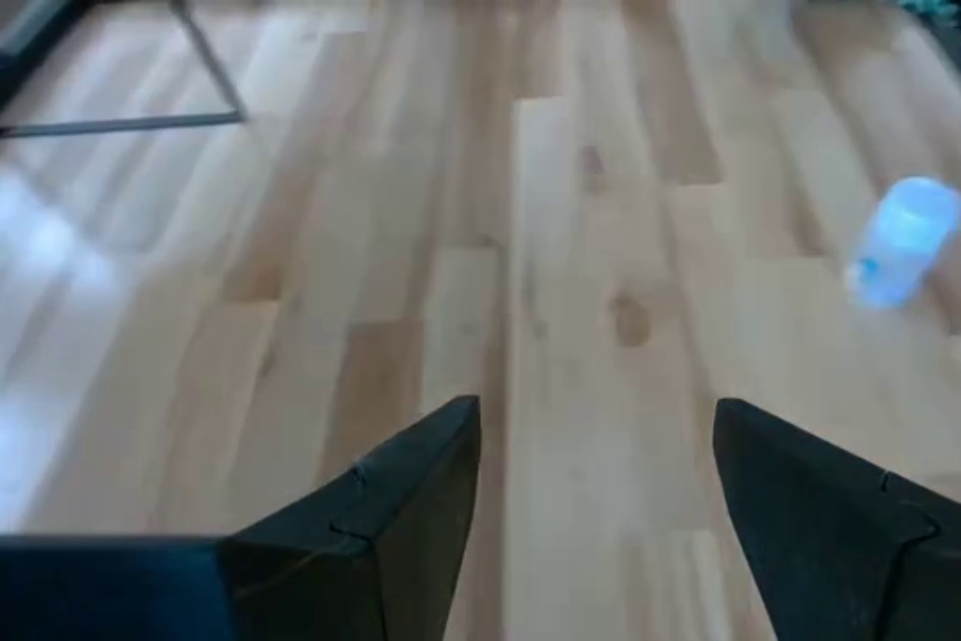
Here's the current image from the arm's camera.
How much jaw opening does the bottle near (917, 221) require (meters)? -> 0.034 meters
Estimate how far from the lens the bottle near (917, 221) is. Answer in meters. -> 0.252 meters
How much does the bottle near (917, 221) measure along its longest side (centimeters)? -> 6.6 centimeters
